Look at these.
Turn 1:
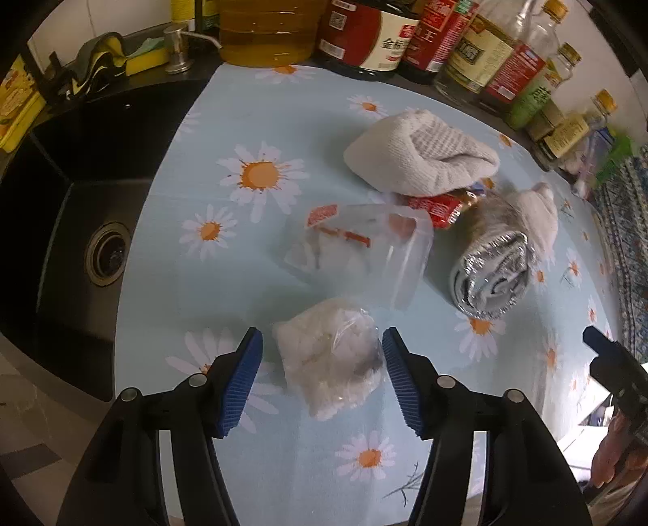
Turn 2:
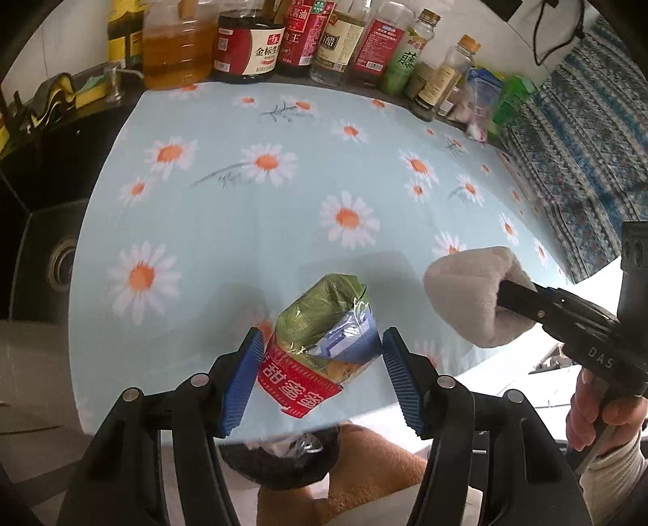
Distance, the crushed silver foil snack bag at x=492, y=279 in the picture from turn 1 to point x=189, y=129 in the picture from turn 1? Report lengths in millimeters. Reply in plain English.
Estimated: 247 millimetres.
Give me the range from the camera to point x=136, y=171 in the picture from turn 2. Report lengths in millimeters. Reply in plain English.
180 millimetres from the camera.
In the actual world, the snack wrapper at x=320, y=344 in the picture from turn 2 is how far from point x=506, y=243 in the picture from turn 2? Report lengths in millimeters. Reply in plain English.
Approximately 361 millimetres.
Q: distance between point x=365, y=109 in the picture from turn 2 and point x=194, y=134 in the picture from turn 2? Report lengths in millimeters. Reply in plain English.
It's about 254 millimetres.
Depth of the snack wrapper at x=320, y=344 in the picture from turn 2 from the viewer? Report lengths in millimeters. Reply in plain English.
Estimated at 97 millimetres.
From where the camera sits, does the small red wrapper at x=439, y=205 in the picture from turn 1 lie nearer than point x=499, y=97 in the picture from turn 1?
Yes
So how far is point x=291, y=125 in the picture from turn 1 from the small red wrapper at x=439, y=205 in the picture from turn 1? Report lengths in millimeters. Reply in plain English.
~130 millimetres
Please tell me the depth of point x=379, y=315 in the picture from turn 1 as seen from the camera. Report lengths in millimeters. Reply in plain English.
150 millimetres, roughly.
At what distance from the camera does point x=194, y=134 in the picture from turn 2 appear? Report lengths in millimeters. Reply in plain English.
I'd estimate 216 millimetres.
